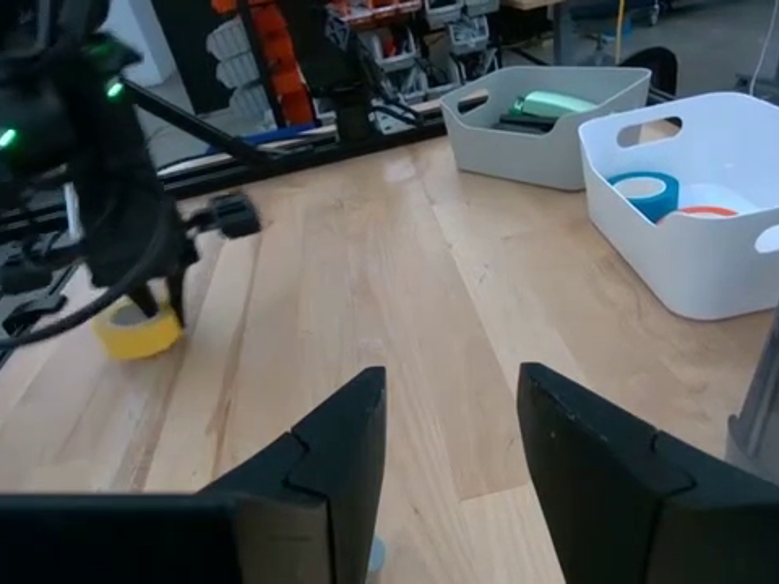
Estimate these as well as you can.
1. Robot, how far forward along the tool axis is the blue tape roll near (648, 188) from your fingertips?
Options: 72.0 cm | 49.9 cm | 34.6 cm | 24.0 cm
34.6 cm
